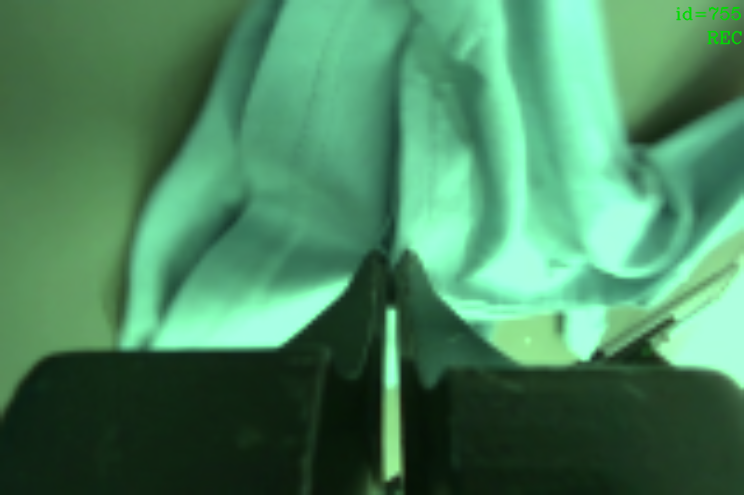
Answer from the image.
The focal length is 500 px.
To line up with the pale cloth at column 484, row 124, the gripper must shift right.
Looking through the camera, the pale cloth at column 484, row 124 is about 7.1 in away.
